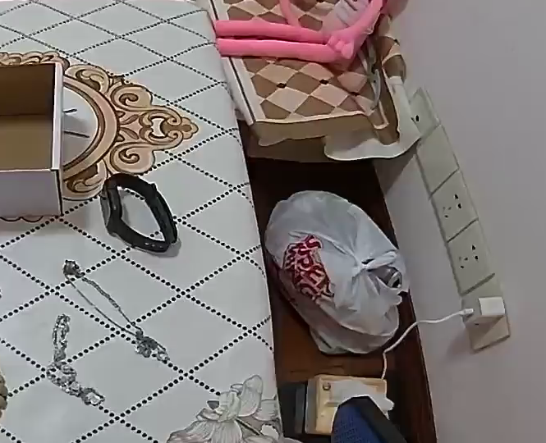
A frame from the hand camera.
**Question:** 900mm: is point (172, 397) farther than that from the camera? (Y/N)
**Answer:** N

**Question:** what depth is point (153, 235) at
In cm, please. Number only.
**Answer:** 43

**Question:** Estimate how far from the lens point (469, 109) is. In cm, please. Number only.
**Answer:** 76

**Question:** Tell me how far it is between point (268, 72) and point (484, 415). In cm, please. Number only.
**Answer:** 69

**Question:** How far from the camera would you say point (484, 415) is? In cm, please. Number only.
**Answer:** 72

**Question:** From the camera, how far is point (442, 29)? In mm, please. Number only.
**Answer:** 798

